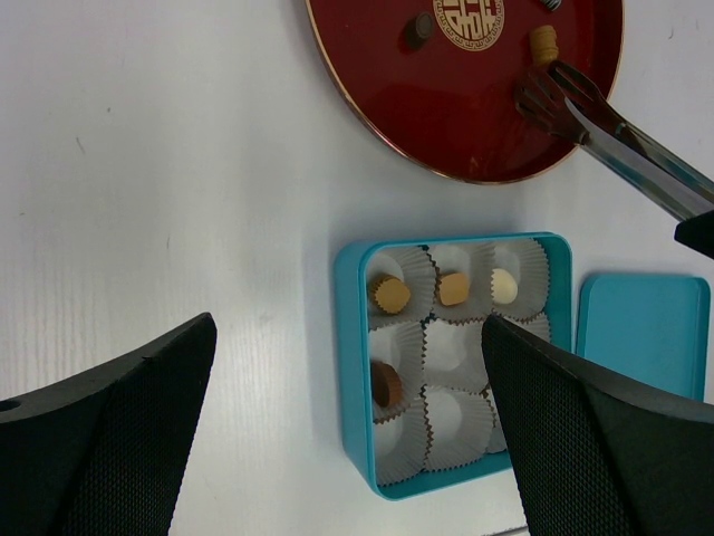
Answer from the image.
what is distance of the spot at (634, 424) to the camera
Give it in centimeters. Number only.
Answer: 7.0
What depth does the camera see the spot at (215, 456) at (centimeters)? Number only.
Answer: 31.7
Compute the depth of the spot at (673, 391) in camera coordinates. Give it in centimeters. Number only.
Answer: 48.6
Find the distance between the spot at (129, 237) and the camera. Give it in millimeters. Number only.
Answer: 287
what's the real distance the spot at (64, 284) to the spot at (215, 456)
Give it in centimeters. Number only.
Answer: 15.7
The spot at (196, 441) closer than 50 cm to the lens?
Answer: Yes
